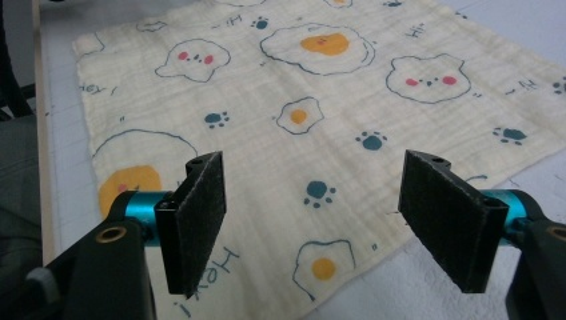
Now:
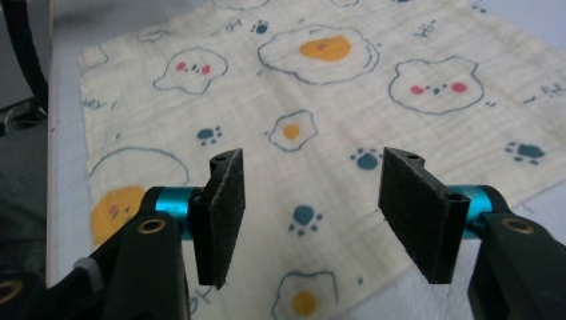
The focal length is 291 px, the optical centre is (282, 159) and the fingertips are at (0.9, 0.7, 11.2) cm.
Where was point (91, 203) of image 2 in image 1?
[96, 183]
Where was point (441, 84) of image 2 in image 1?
[433, 77]
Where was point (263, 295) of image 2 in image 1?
[283, 263]
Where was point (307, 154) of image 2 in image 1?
[315, 136]
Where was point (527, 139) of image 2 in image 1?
[510, 124]
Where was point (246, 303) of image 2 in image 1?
[267, 270]
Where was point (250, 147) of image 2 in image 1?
[258, 130]
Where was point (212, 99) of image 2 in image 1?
[217, 86]
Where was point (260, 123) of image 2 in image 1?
[267, 109]
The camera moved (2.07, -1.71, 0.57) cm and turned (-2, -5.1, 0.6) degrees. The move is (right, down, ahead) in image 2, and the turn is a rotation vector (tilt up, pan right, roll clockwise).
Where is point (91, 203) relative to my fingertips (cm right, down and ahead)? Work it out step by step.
In image 1: (96, 183)
Lens distortion: small
Corrected for the turn = (96, 183) rotated by (2, 5.1, -0.6) degrees = (131, 174)
Disparity in x = 131 - 91 = 40 px
Pixels from centre = 131 - 282 = -151 px
Depth = (focal length * move right - pixels from centre * move ahead) / disparity = (291 * 2.07 - (-151) * 0.57) / 40 = (602.37 - (-86.07)) / 40 = 688.44 / 40 = 17.2 cm
Right of the camera = (x - centre x) * depth / focal length = (91 - 282) * 17.2 / 291 = -11.3 cm
Down from the camera = (y - centre y) * depth / focal length = (203 - 159) * 17.2 / 291 = 2.6 cm
Offset = (right, down, depth) - fingertips = (-11.3, 2.6, 17.2) - (0.9, 0.7, 11.2) = (-12.2, 1.9, 6.0) cm
Between the fingers? no
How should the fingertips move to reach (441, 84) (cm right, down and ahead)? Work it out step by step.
In image 1: (433, 77)
Lens distortion: small
Corrected for the turn = (433, 77) rotated by (2, 5.1, -0.6) degrees = (468, 59)
Disparity in x = 468 - 441 = 27 px
Pixels from centre = 468 - 282 = 186 px
Depth = (focal length * move right - pixels from centre * move ahead) / disparity = (291 * 2.07 - 186 * 0.57) / 27 = (602.37 - 106.02) / 27 = 496.35 / 27 = 18.4 cm
Right of the camera = (x - centre x) * depth / focal length = (441 - 282) * 18.4 / 291 = 10.1 cm
Down from the camera = (y - centre y) * depth / focal length = (84 - 159) * 18.4 / 291 = -4.7 cm
Offset = (right, down, depth) - fingertips = (10.1, -4.7, 18.4) - (0.9, 0.7, 11.2) = (9.2, -5.4, 7.2) cm
Between the fingers? no
